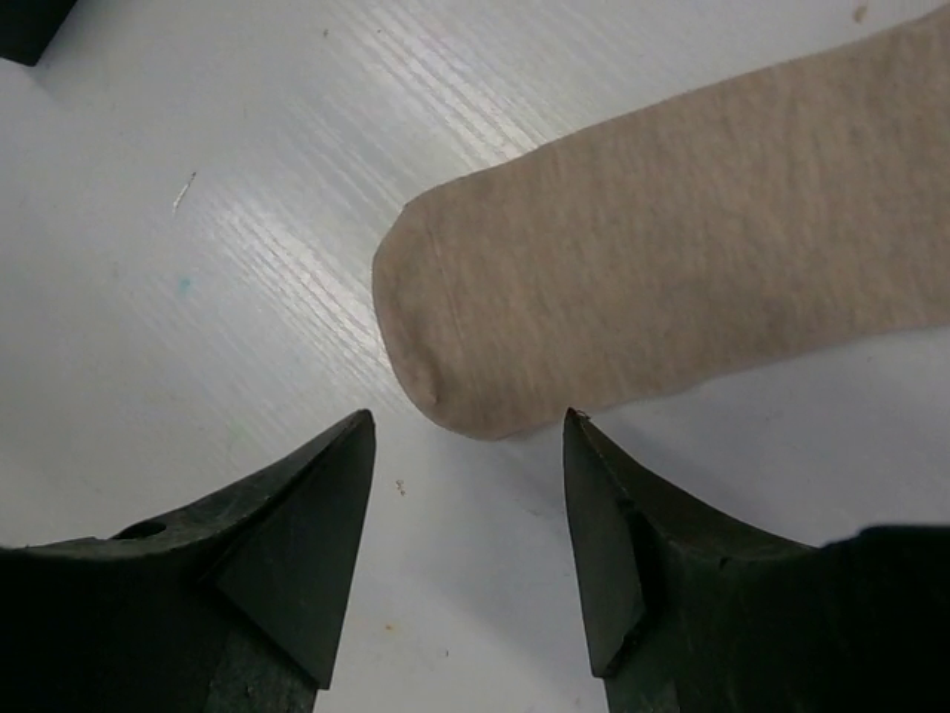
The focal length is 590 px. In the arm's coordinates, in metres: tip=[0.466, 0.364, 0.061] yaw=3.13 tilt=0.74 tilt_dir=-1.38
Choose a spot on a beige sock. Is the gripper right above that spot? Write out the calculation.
Beige sock: at (757, 219)
Where the gripper would land: (487, 400)
Offset right in the image ≈ 0.074 m
Offset up in the image ≈ 0.053 m
Image right, in the arm's axes = (cos(yaw), sin(yaw)) = (cos(3.13), sin(3.13)) = (-1.000, 0.012)
Image up, in the arm's axes = (-sin(yaw), cos(yaw)) = (-0.012, -1.000)
Move = offset right × image right + offset up × image up = 0.074 × (-1.000, 0.012) + 0.053 × (-0.012, -1.000) = (-0.075, -0.052) m
Goal = tip + move = (0.466, 0.364) + (-0.075, -0.052) = (0.391, 0.312) m
Length of the move = √((-0.075)² + (-0.052)²) = 0.091 m
Lined up (within 0.02 m)? 0.091 ≥ 0.02, so no
